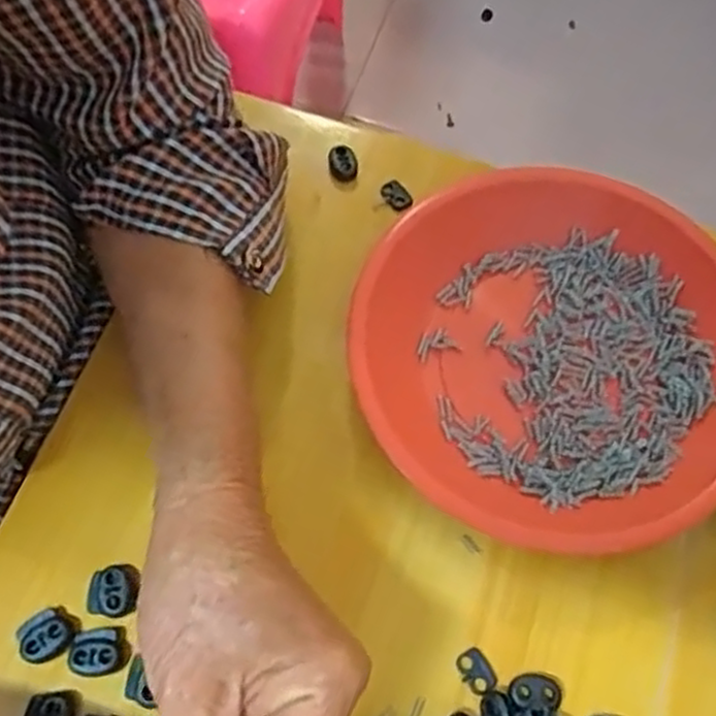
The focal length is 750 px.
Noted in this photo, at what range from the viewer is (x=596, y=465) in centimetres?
34.1

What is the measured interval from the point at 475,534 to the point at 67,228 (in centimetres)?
22.9

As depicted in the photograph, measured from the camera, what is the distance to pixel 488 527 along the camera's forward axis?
31.3cm

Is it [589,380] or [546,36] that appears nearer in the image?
[589,380]

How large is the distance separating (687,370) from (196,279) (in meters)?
0.233

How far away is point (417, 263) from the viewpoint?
382 millimetres

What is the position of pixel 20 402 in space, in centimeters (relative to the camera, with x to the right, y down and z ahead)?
(-14.4, 1.9, 32.5)

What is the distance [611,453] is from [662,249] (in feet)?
0.364

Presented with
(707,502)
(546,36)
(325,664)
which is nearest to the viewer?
(325,664)

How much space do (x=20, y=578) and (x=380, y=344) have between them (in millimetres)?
190

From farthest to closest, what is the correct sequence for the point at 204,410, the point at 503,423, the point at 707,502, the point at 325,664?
the point at 503,423 → the point at 707,502 → the point at 204,410 → the point at 325,664

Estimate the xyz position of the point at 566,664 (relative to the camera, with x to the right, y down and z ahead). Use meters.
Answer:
(0.090, 0.132, 0.313)

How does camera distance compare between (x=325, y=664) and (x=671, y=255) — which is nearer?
(x=325, y=664)

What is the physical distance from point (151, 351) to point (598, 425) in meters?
0.205

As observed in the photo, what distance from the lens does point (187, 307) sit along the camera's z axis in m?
0.307

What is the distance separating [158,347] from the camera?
1.015ft

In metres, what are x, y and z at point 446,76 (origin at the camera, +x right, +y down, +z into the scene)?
(0.136, -0.429, 1.174)

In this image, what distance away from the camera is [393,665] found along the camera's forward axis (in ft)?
1.020

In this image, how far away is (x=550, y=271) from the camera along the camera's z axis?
0.386 m

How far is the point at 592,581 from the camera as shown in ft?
1.083

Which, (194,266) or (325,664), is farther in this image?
(194,266)

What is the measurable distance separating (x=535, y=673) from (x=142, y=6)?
12.00 inches

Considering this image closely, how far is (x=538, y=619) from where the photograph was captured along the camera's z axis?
320 millimetres
